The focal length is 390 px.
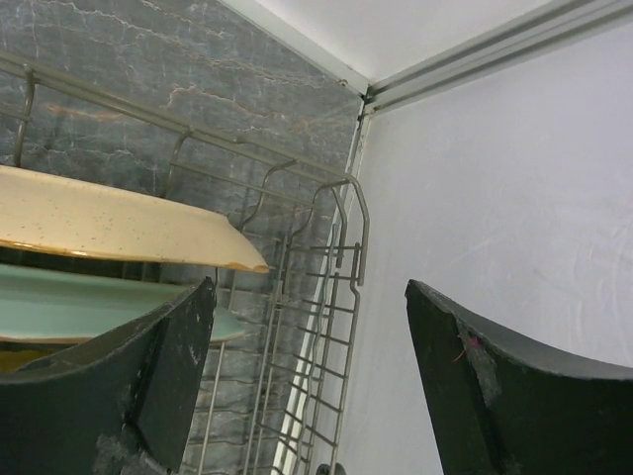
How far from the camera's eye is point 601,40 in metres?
0.31

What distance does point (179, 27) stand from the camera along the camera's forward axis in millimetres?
352

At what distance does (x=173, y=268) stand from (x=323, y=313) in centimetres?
17.0

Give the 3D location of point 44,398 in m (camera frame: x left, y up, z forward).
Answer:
(0.040, -0.024, 0.057)

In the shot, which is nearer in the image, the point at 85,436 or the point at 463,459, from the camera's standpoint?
the point at 85,436

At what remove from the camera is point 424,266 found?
1.309ft

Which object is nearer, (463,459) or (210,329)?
(463,459)

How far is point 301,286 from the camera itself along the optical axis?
1.378ft

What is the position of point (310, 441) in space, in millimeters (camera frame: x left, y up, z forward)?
(5, -201, 380)

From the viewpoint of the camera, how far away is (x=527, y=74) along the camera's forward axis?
14.23 inches

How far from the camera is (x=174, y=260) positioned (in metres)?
0.15

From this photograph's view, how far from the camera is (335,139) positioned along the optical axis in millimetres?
457

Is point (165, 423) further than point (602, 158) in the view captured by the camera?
No

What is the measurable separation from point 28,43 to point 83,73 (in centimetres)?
3.8

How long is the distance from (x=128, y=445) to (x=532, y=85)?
16.13 inches

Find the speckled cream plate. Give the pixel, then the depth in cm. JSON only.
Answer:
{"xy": [109, 233], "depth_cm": 14.6}

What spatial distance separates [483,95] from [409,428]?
340mm

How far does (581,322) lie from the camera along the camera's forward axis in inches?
10.80
